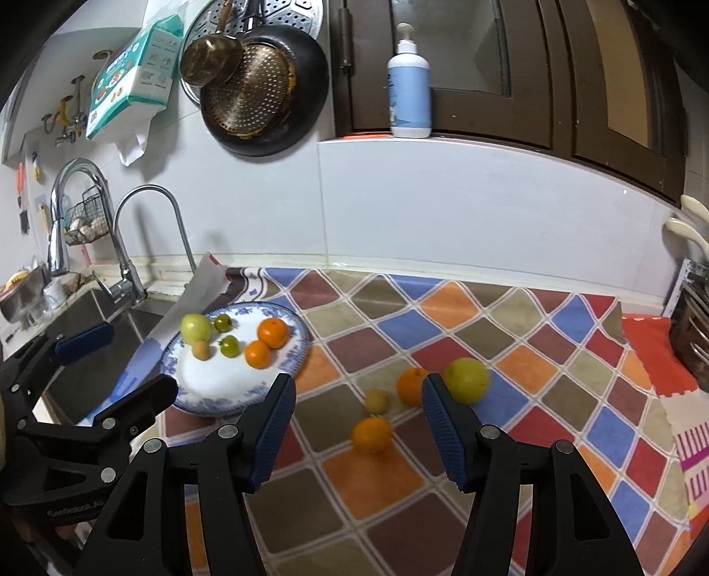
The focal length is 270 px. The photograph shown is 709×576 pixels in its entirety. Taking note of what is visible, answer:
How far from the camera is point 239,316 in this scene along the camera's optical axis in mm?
406

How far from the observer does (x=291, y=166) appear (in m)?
0.378

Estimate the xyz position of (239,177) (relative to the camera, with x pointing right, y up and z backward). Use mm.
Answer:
(-205, 220, -404)

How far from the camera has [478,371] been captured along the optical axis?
0.246m

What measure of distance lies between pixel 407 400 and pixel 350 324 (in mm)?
159

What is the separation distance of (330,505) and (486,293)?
1.128ft

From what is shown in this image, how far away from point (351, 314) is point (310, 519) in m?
0.289

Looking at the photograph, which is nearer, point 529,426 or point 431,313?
point 529,426

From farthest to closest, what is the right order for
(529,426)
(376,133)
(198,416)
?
(376,133) → (198,416) → (529,426)

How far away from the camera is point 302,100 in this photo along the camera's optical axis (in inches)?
11.34

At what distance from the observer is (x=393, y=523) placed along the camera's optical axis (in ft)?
0.543

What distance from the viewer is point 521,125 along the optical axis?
31.0 cm

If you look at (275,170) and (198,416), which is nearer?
(198,416)

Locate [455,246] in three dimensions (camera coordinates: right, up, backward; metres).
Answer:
(0.148, 0.088, -0.391)

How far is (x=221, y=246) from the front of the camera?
0.493 m

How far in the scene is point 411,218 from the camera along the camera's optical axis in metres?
0.384

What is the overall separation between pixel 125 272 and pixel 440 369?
0.687 meters
